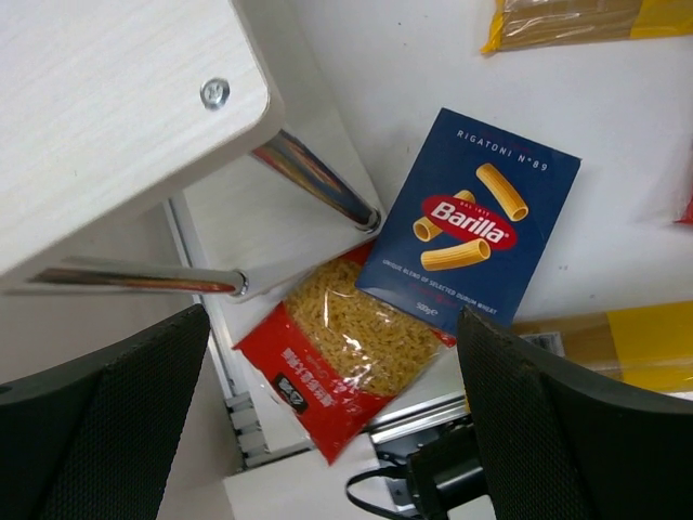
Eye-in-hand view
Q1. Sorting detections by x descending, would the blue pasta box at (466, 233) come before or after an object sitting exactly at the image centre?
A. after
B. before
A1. B

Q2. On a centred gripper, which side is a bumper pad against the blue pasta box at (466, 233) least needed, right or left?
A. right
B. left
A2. B

